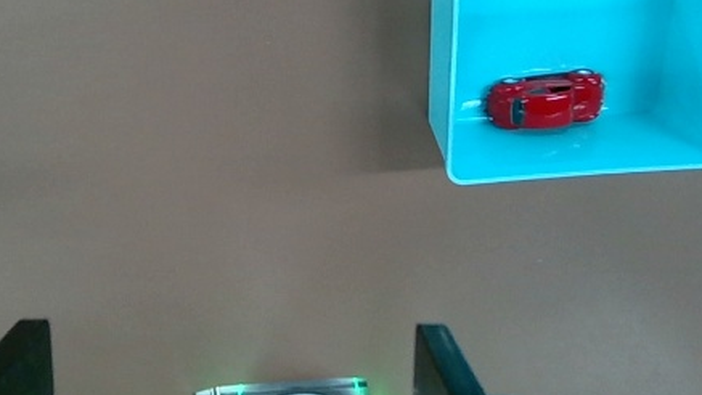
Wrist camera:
<question>What would a ruler say the car seen at (x=540, y=101) is, lengthwise? No need to be exact.</question>
<answer>about 102 millimeters</answer>
<question>how wide is the car seen at (x=540, y=101), more than 100 millimeters? Yes or no?</question>
<answer>no</answer>
